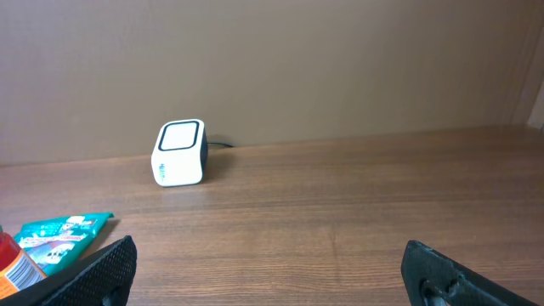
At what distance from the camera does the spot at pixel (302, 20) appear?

Close to 52.4 cm.

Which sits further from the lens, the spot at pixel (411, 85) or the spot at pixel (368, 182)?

Looks like the spot at pixel (411, 85).

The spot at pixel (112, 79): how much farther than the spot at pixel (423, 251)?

Close to 49.7 cm.

